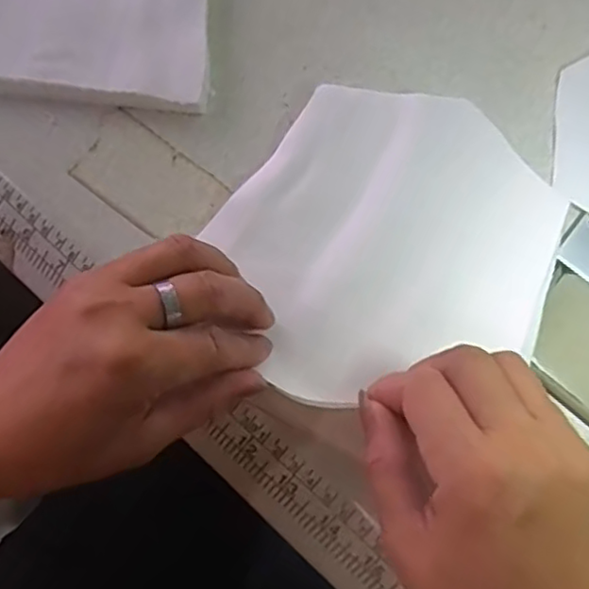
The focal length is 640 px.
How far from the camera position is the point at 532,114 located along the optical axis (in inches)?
14.43

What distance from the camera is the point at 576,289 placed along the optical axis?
0.338m

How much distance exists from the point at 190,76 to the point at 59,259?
0.120 meters

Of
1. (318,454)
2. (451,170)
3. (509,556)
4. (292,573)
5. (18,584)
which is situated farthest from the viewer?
(292,573)

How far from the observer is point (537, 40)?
0.379 meters

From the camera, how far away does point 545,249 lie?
33.3 centimetres

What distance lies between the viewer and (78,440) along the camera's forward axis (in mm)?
241

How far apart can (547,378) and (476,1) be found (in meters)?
0.223

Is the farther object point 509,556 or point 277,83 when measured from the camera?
point 277,83

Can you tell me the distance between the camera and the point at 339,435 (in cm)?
30.4

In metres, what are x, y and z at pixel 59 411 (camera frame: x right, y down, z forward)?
(-0.086, 0.043, 0.233)

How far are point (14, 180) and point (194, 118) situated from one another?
0.332 ft

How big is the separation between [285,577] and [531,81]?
1.407ft

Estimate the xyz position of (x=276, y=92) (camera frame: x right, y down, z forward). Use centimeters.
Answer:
(-1.0, -11.3, 35.1)

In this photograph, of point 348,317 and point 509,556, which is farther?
point 348,317

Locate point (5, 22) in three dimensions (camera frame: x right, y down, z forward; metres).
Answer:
(-0.162, -0.152, 0.336)

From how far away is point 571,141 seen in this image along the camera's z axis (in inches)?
14.29

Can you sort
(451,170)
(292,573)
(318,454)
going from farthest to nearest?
(292,573)
(451,170)
(318,454)

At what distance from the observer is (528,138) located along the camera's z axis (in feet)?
1.188

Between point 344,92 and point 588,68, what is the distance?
144mm

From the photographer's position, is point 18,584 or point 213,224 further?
point 18,584

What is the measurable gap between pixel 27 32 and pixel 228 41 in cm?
11.1

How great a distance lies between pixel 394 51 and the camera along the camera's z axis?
0.367 m
